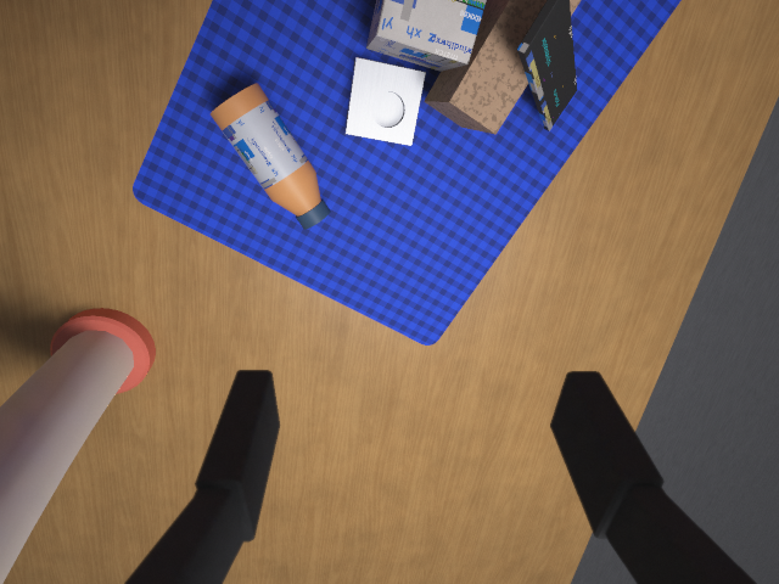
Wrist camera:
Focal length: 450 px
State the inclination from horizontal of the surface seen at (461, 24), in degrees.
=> 0 deg
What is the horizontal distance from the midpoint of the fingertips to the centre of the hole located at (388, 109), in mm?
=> 65 mm
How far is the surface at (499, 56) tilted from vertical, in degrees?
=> 90 deg
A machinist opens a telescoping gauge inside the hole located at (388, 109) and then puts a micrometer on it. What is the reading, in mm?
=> 30 mm
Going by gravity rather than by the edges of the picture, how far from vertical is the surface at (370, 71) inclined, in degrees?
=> 90 deg
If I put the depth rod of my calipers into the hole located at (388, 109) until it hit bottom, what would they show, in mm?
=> 9 mm
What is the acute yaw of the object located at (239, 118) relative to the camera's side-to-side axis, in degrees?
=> 59 deg
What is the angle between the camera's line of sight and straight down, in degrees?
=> 24 deg
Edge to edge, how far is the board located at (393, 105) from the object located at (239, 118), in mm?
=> 40 mm
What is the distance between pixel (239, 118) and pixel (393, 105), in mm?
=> 134 mm
